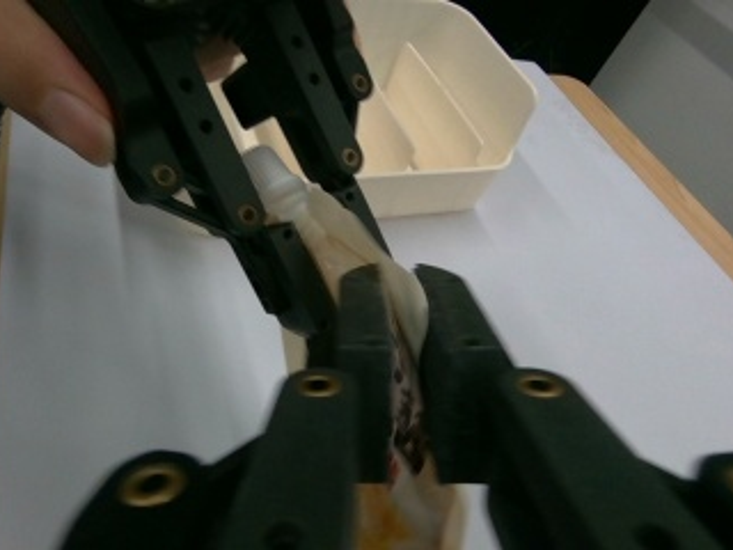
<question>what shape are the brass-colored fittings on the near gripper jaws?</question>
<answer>round, ring-like</answer>
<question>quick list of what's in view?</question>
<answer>two black grippers, part of a hand, pale package, cream tray, white surface with wood edge</answer>
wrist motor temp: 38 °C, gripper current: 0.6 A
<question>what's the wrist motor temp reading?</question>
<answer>38 °C</answer>
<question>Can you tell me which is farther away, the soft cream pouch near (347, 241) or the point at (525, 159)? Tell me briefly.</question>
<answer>The point at (525, 159) is further away.</answer>
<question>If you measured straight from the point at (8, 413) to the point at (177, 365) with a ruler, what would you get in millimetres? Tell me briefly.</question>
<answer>Approximately 71 mm.</answer>
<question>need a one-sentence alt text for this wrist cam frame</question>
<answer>Two black grippers hold a soft, pale package over a white surface, with a cream tray behind.</answer>
